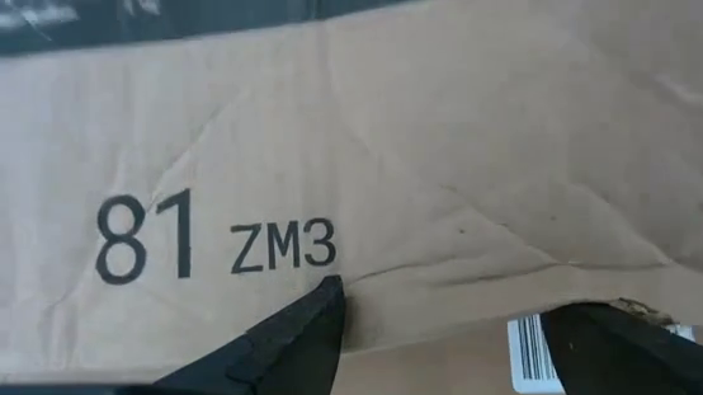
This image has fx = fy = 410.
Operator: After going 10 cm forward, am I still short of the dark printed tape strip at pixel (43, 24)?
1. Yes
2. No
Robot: 2. No
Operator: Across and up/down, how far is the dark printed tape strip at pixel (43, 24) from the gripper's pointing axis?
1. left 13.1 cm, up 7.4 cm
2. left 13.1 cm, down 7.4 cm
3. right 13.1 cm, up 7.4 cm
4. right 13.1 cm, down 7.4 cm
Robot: 1. left 13.1 cm, up 7.4 cm
